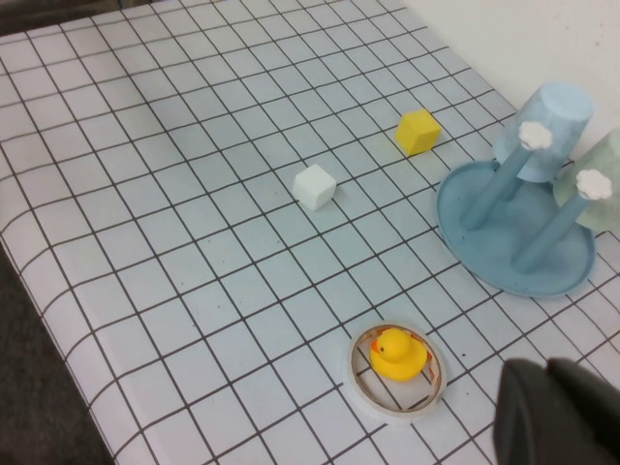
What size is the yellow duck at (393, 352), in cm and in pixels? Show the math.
Actual size: about 4.8 cm
Edges: (373, 343), (423, 367)
Size in the image = sqrt((423 - 373)^2 + (367 - 343)^2) = 55 px
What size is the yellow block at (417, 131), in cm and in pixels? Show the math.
Actual size: about 4.8 cm
Edges: (400, 146), (433, 118)
Size in the image = sqrt((433 - 400)^2 + (146 - 118)^2) = 43 px
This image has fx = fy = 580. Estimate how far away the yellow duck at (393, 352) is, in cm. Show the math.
Distance = focal length * actual size / size in the image = 580 * 4.8 / 55 = 50.6 cm
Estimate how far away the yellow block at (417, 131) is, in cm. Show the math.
Distance = focal length * actual size / size in the image = 580 * 4.8 / 43 = 64.7 cm
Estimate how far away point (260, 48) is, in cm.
73.4
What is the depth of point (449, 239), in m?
0.618
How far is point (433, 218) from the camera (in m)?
0.633
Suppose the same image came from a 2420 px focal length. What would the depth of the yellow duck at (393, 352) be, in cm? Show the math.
Distance = focal length * actual size / size in the image = 2420 * 4.8 / 55 = 211.2 cm
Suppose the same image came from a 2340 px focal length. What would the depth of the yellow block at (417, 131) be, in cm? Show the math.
Distance = focal length * actual size / size in the image = 2340 * 4.8 / 43 = 261.2 cm
